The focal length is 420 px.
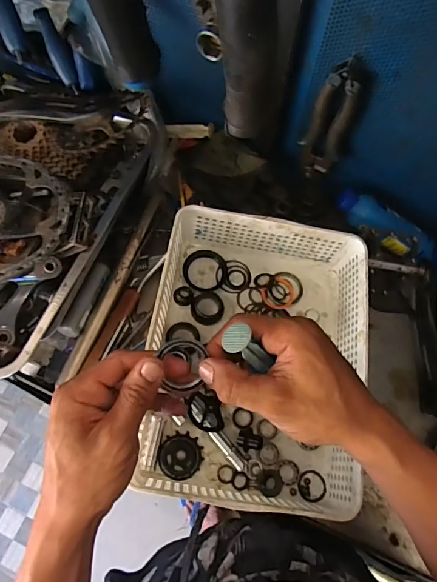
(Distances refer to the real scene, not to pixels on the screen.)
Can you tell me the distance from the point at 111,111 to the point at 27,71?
0.193 m

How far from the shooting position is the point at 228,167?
23.78 inches

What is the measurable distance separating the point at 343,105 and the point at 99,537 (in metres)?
1.170

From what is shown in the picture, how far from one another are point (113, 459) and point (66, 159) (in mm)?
438

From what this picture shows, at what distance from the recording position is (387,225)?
572 mm

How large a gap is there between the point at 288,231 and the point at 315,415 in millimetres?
308

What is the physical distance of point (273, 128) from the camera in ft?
1.819

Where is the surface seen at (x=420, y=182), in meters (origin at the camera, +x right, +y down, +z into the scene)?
(0.260, -0.140, 0.543)

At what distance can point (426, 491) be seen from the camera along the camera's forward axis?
0.287 meters

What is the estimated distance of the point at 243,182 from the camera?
0.623 metres

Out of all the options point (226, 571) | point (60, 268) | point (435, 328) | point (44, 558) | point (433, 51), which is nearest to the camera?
point (44, 558)

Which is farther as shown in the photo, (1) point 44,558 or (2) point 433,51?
(2) point 433,51

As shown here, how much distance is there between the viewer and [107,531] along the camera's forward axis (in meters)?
1.118

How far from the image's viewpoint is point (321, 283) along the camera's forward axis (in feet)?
1.962

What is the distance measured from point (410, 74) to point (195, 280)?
0.339 m

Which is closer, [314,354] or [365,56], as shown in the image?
[314,354]

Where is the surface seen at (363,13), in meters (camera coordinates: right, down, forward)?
(0.135, -0.260, 0.394)

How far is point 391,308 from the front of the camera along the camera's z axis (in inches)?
24.20

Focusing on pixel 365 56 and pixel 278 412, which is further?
pixel 365 56

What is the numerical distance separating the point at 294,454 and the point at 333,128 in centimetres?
39.1

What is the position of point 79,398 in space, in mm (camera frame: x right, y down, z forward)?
(-95, 73, 289)

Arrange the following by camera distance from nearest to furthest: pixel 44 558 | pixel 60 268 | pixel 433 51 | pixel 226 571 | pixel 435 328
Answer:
1. pixel 44 558
2. pixel 433 51
3. pixel 226 571
4. pixel 60 268
5. pixel 435 328

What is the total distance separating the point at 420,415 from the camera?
0.561 m
